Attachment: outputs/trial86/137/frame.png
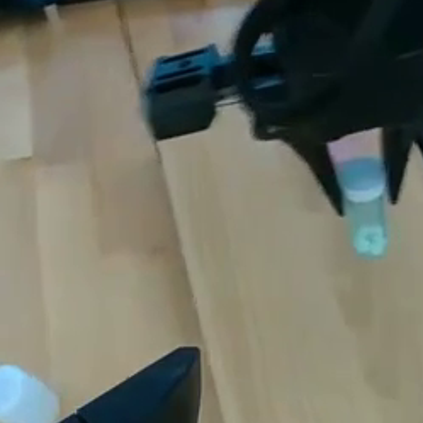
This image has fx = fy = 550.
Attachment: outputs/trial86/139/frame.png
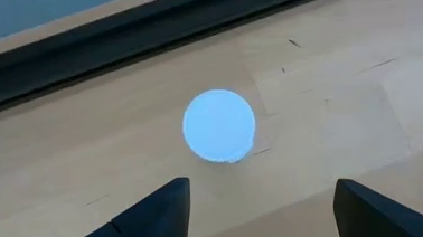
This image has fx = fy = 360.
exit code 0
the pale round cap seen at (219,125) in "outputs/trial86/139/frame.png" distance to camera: 5.1 inches.
